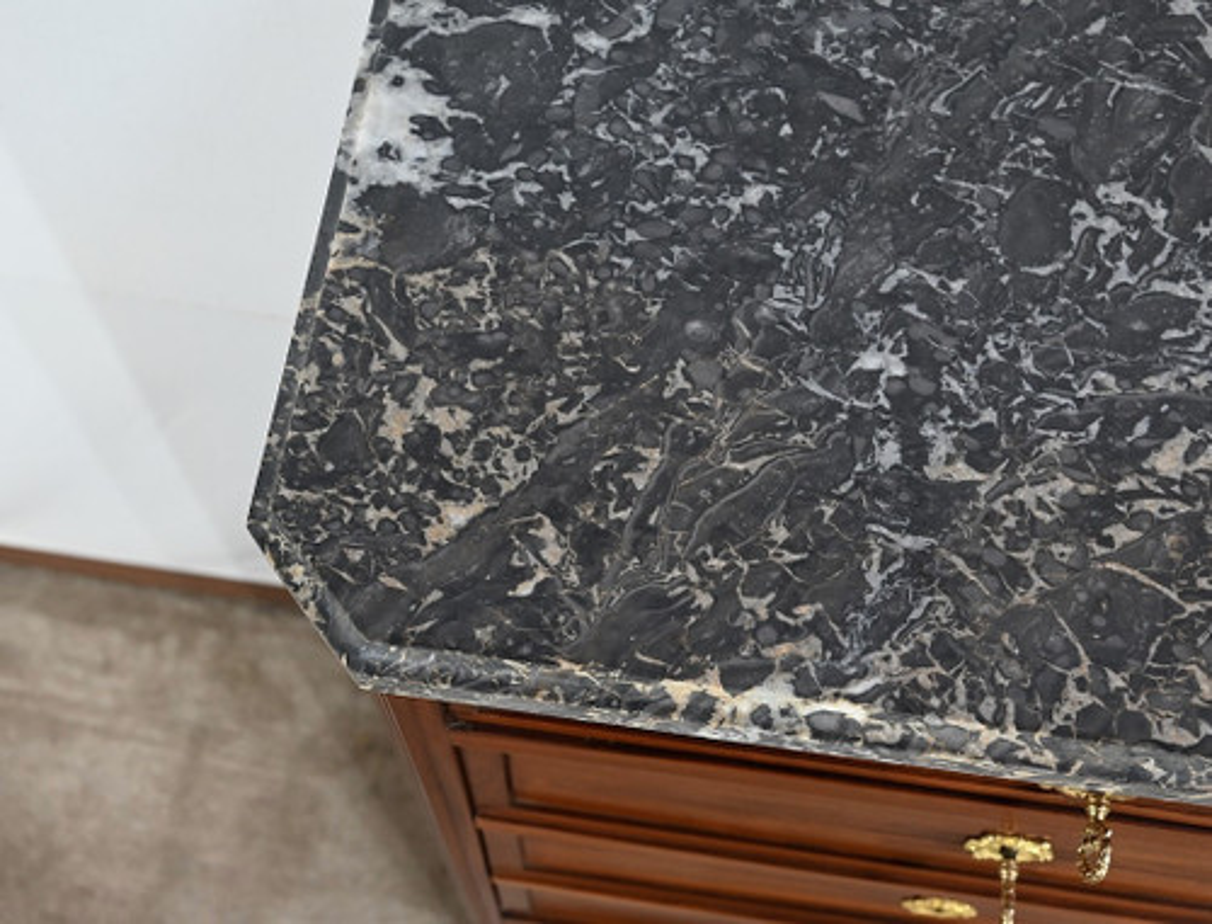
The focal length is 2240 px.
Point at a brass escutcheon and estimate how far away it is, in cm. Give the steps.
Pixel: (1009, 847)
Endpoints: (965, 845), (1050, 852)
Apparent size = sqrt((1050 - 965)^2 + (852 - 845)^2) = 85 px
Real size ≈ 5.4 cm
Depth = focal length * real size / apparent size = 2240 * 5.4 / 85 = 142.3 cm
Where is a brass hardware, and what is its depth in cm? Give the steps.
Pixel: (1094, 840)
Endpoints: (1092, 883), (1099, 794)
Apparent size = sqrt((1099 - 1092)^2 + (883 - 794)^2) = 89 px
Real size ≈ 5.4 cm
Depth = focal length * real size / apparent size = 2240 * 5.4 / 89 = 135.9 cm
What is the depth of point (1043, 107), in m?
1.314
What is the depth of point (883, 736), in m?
1.189
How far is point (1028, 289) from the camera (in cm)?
127.4
